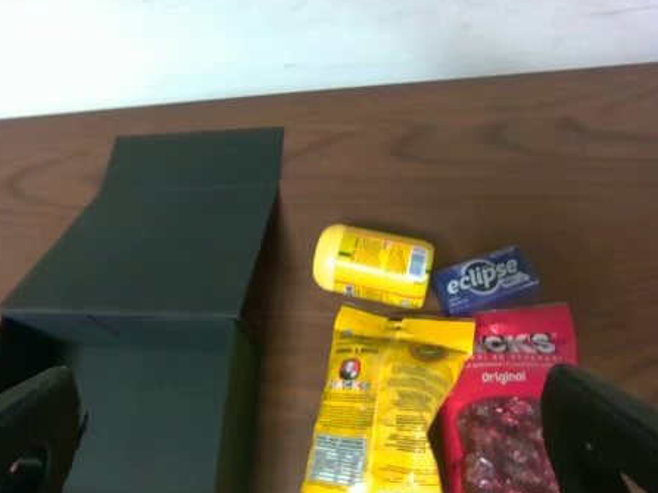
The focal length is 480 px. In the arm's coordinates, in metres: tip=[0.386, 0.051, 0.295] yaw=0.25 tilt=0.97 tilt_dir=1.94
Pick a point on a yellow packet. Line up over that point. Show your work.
Yellow packet: at (398, 356)
Going straight down, the gripper lands at: (368, 478)
Error right in the image ≈ 0.027 m
Error up in the image ≈ 0.080 m
Image right, in the arm's axes = (cos(yaw), sin(yaw)) = (cos(0.25), sin(0.25)) = (0.969, 0.247)
Image up, in the arm's axes = (-sin(yaw), cos(yaw)) = (-0.247, 0.969)
Move = error right · image right + error up · image up = 0.027 · (0.969, 0.247) + 0.080 · (-0.247, 0.969) = (0.006, 0.084) m
Target = tip + move = (0.386, 0.051) + (0.006, 0.084) = (0.392, 0.135) m
Length of the move = √(0.006² + 0.084²) = 0.084 m
Lined up to begin with (within 0.02 m)? 0.084 ≥ 0.02, so no
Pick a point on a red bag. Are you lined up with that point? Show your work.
Red bag: at (524, 337)
Going straight down, the gripper lands at: (368, 478)
Error right in the image ≈ 0.125 m
Error up in the image ≈ 0.098 m
Image right, in the arm's axes = (cos(yaw), sin(yaw)) = (cos(0.25), sin(0.25)) = (0.969, 0.247)
Image up, in the arm's axes = (-sin(yaw), cos(yaw)) = (-0.247, 0.969)
Move = error right · image right + error up · image up = 0.125 · (0.969, 0.247) + 0.098 · (-0.247, 0.969) = (0.097, 0.126) m
Target = tip + move = (0.386, 0.051) + (0.097, 0.126) = (0.483, 0.177) m
Length of the move = √(0.097² + 0.126²) = 0.159 m
Lined up (within 0.02 m)? 0.159 ≥ 0.02, so no
